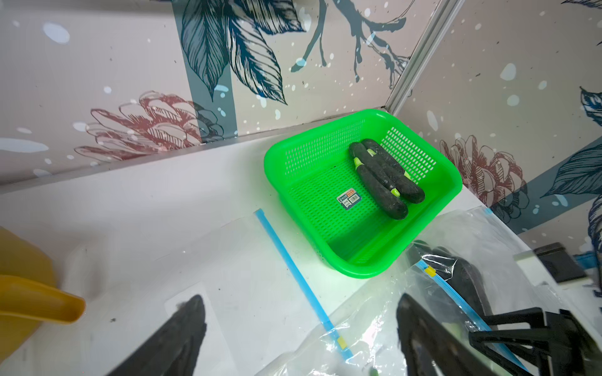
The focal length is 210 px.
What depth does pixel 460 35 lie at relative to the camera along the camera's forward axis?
0.56 metres

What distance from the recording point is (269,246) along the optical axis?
378mm

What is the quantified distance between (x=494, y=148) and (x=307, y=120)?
1.649 feet

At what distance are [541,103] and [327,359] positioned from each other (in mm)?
641

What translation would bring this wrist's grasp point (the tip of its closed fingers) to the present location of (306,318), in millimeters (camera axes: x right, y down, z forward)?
(10, 143, 229)

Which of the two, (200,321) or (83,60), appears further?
(83,60)

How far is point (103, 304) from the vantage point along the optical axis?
0.944 feet

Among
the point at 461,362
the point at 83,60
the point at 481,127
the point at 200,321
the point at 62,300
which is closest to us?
the point at 461,362

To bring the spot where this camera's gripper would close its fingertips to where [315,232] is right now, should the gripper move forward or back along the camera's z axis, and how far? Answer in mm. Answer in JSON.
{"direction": "forward", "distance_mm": 209}

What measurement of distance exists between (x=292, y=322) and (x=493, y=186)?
0.63m

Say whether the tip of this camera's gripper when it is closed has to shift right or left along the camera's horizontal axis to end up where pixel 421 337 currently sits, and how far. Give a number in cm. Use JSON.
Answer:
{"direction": "right", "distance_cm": 4.4}

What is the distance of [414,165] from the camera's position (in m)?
0.51

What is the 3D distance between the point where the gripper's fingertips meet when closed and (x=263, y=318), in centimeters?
26.3

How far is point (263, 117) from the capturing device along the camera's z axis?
0.55 metres

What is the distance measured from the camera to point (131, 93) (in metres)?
0.38

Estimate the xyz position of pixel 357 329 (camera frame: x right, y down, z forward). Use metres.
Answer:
(0.089, 0.212, 0.328)

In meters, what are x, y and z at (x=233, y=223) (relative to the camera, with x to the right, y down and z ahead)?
(-0.122, 0.069, 0.391)

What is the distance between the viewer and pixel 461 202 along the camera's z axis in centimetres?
53.9

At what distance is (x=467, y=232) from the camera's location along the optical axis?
0.47 metres

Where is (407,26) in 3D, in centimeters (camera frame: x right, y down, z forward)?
(29.1, -40.0, 57.1)

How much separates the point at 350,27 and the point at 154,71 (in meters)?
0.43

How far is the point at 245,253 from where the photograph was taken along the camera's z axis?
36.3 cm

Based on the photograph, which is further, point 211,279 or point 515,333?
point 211,279

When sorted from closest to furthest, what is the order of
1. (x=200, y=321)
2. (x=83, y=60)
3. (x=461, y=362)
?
(x=461, y=362) → (x=200, y=321) → (x=83, y=60)

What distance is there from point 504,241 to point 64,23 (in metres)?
0.87

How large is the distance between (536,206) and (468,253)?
0.24 m

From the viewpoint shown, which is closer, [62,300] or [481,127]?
[62,300]
